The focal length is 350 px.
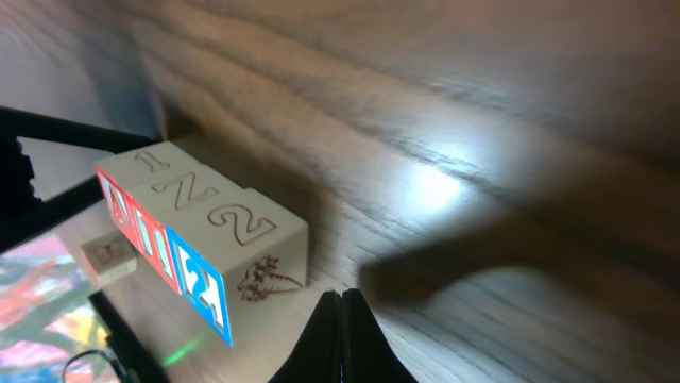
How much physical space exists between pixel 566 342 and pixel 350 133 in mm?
58

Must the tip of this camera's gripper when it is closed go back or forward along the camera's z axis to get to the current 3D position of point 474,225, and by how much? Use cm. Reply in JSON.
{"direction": "back", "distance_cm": 2.9}

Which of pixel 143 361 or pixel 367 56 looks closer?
pixel 367 56

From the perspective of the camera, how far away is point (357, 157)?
0.080 metres

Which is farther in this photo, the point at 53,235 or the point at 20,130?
the point at 53,235

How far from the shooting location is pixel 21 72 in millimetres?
324

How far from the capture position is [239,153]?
0.114 metres

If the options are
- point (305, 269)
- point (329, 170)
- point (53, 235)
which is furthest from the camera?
point (53, 235)

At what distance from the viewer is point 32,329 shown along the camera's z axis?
3.618 feet

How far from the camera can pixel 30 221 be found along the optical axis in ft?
0.447

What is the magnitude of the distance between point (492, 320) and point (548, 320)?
0.011 m

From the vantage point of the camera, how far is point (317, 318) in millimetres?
77

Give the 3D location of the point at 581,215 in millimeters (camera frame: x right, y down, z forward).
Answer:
(38, 4, 53)

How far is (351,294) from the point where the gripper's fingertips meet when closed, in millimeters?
10

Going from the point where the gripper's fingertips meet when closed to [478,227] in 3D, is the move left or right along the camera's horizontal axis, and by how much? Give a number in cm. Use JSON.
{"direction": "right", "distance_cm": 2.7}

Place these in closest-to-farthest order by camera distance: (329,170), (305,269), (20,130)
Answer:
(329,170), (305,269), (20,130)

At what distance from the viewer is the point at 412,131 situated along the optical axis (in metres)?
0.068

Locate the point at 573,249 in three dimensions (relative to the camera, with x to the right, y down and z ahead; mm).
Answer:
(39, 10, 56)

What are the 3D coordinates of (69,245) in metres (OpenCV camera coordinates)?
(-0.503, 0.104, 0.642)

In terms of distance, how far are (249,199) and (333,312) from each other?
0.159 feet

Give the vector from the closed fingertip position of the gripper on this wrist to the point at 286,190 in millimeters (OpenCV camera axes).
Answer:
(-15, -34, 9)

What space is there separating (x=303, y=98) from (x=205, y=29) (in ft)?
0.142

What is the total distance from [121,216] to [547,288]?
0.140 metres

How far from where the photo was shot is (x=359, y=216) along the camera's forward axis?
86 millimetres

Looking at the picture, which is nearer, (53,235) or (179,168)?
(179,168)

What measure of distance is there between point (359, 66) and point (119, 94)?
5.95 inches

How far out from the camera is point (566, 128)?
5.0cm
